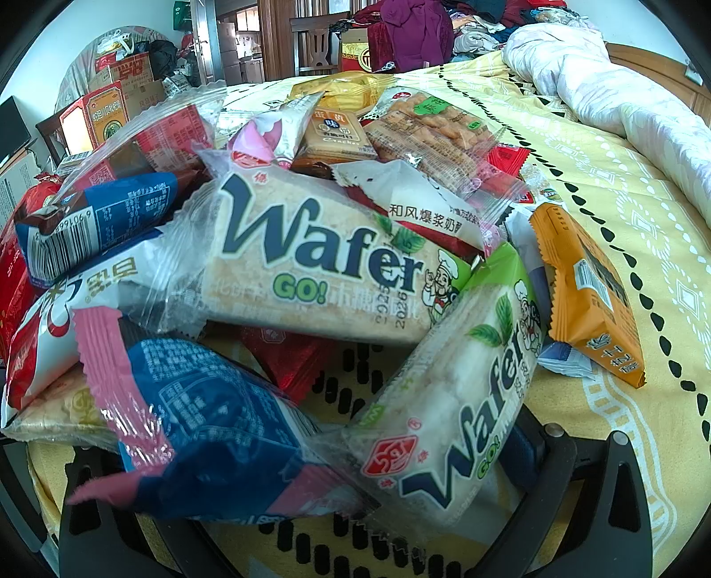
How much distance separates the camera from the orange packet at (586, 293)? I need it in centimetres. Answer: Around 7.0 centimetres.
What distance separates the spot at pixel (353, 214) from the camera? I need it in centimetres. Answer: Looks like 7.8 centimetres.
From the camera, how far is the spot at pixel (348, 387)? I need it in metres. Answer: I'd estimate 0.099 metres.
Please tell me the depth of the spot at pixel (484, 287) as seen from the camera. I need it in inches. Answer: Estimated at 3.1 inches.
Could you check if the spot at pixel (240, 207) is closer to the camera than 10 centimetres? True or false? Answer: true
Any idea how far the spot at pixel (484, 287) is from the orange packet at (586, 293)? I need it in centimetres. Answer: Just about 4.1 centimetres.
